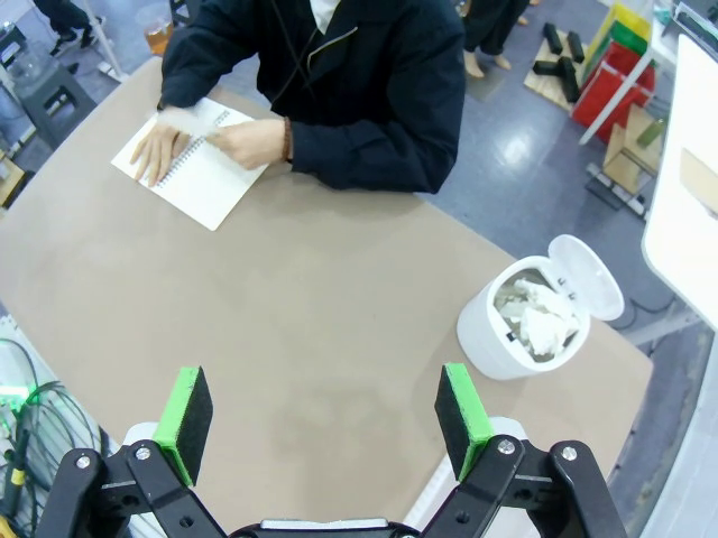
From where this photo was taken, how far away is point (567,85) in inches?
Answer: 73.8 inches
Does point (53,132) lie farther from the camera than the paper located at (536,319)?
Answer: yes
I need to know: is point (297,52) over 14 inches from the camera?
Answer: yes
